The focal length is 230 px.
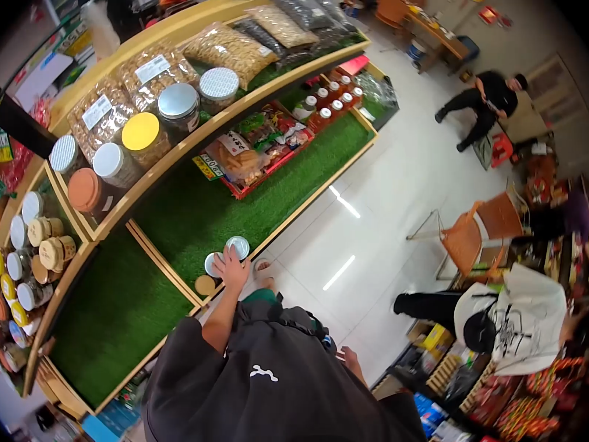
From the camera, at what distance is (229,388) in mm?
207

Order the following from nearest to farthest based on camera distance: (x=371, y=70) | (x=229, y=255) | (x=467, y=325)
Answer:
(x=229, y=255) → (x=467, y=325) → (x=371, y=70)

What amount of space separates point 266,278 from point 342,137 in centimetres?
102.2

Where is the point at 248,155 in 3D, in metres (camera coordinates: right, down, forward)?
(-0.168, -0.245, 0.806)

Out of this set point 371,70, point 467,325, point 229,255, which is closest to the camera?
point 229,255

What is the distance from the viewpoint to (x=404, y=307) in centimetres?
160.6

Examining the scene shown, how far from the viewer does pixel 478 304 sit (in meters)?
0.811

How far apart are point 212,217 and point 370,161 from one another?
1.558 meters

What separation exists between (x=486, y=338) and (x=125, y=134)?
1.504 m

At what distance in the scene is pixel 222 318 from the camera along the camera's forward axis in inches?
19.00

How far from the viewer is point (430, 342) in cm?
141.3

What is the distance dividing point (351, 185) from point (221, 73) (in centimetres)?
154.5

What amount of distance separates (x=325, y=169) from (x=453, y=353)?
1727 millimetres

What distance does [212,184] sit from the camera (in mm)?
877

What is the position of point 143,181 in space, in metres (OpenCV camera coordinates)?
(-0.355, -0.098, 0.445)

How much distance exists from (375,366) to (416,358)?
15.56 inches

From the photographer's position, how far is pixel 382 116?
50.93 inches

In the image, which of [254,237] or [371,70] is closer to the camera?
[254,237]

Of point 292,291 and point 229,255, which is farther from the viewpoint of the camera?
point 292,291

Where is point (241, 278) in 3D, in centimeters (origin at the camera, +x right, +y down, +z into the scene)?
(-16.2, 17.4, 66.1)

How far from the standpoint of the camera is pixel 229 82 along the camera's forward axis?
460 millimetres

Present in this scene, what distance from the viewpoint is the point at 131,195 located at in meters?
0.433

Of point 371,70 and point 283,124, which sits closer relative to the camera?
point 283,124
